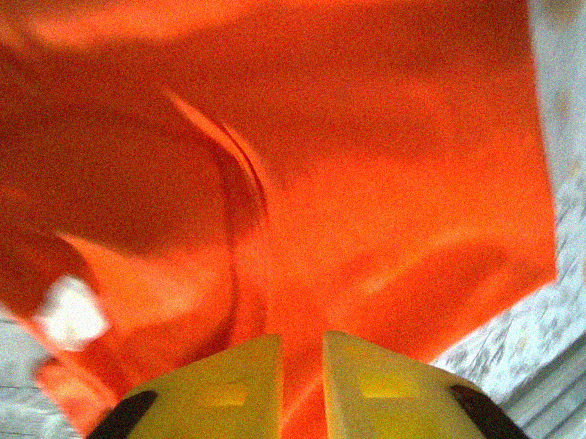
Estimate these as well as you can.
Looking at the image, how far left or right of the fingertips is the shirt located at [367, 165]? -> Around 3.2 cm to the right.
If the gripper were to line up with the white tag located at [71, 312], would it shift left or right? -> Confirmed: left.
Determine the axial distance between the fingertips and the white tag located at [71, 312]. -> Around 3.9 cm to go.
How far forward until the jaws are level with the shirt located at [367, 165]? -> Roughly 9.3 cm ahead of the tips.
